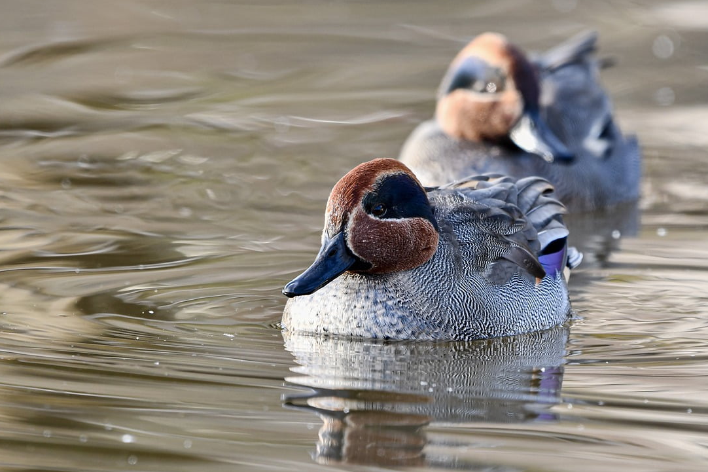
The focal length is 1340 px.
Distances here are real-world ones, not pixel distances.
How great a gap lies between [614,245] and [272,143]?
3.56 metres

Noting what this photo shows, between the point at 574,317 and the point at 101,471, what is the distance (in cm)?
355

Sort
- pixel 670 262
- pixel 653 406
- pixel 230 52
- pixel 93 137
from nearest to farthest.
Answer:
pixel 653 406, pixel 670 262, pixel 93 137, pixel 230 52

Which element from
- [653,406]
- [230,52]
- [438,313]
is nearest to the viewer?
[653,406]

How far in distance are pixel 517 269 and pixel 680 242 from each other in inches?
90.9

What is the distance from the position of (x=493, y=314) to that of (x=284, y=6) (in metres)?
9.95

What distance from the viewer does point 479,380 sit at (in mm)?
6737

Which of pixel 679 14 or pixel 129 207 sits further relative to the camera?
pixel 679 14

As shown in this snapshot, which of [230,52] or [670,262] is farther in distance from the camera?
[230,52]

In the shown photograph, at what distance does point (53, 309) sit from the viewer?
7.58 m

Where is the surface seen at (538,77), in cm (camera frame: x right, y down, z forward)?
(152, -131, 1102)

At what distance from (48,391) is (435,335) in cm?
218

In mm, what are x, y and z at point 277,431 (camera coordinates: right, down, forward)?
(-329, 842, 5793)

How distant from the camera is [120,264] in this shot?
338 inches

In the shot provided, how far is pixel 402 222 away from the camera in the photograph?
7209 millimetres

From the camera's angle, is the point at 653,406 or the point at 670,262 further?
the point at 670,262

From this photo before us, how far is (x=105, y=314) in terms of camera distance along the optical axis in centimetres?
754

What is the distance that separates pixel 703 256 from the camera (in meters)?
9.14

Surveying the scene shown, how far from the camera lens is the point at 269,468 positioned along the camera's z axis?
5.39 meters

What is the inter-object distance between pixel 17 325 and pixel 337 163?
15.4 feet

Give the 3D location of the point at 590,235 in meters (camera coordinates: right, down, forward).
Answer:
(1.82, -0.01, 10.32)

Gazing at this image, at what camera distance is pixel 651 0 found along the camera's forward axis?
56.8 feet

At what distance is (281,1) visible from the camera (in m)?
16.9
